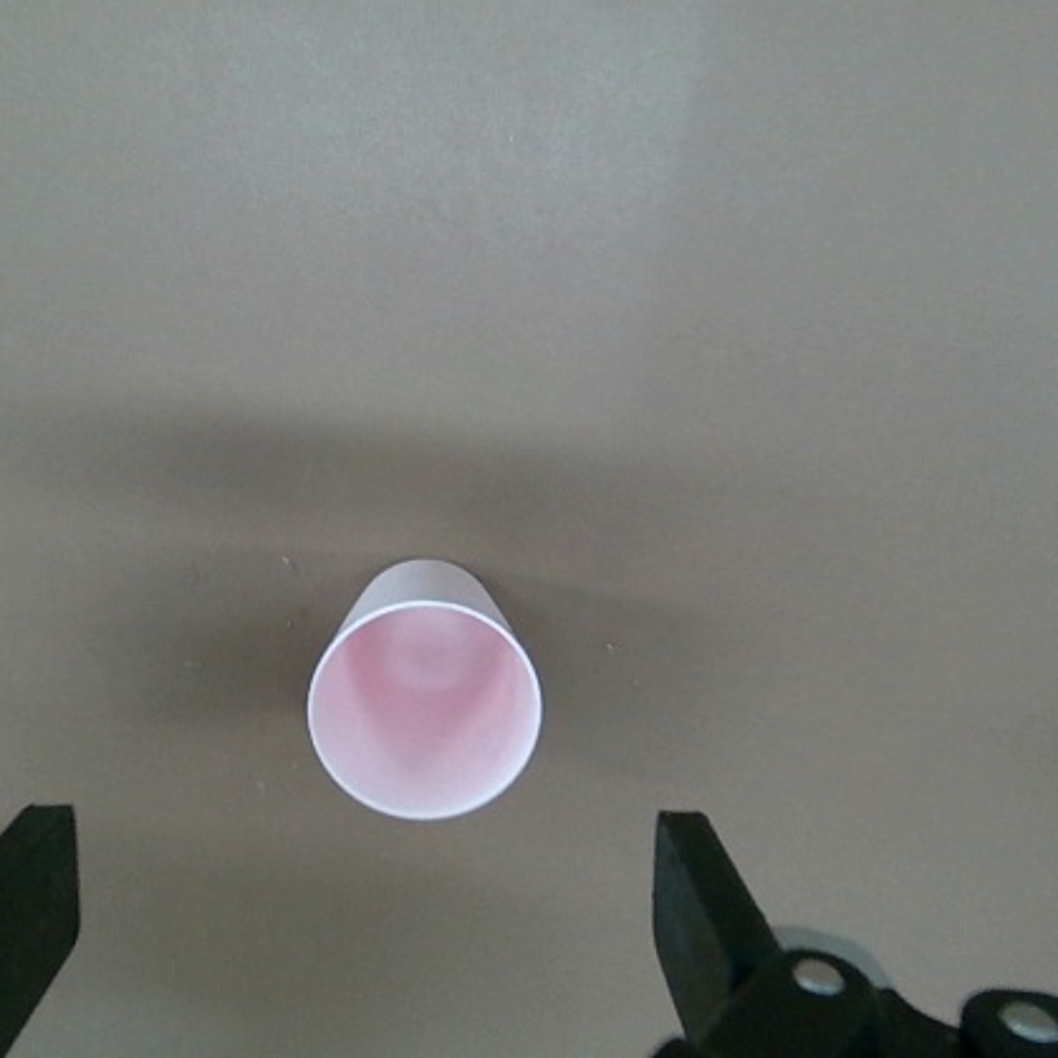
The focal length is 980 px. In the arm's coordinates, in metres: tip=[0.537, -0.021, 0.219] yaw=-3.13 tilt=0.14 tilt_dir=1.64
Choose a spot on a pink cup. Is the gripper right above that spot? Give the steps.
Pink cup: at (427, 693)
Where the gripper would land: (400, 492)
Offset right in the image ≈ 0.009 m
Offset up in the image ≈ -0.083 m
Image right, in the arm's axes = (cos(yaw), sin(yaw)) = (cos(-3.13), sin(-3.13)) = (-1.000, -0.012)
Image up, in the arm's axes = (-sin(yaw), cos(yaw)) = (0.012, -1.000)
Move = offset right × image right + offset up × image up = 0.009 × (-1.000, -0.012) + (-0.083) × (0.012, -1.000) = (-0.010, 0.083) m
New position = tip + move = (0.537, -0.021) + (-0.010, 0.083) = (0.527, 0.062) m
Length of the move = √((-0.010)² + 0.083²) = 0.084 m
Lined up (within 0.02 m)? 0.084 ≥ 0.02, so no
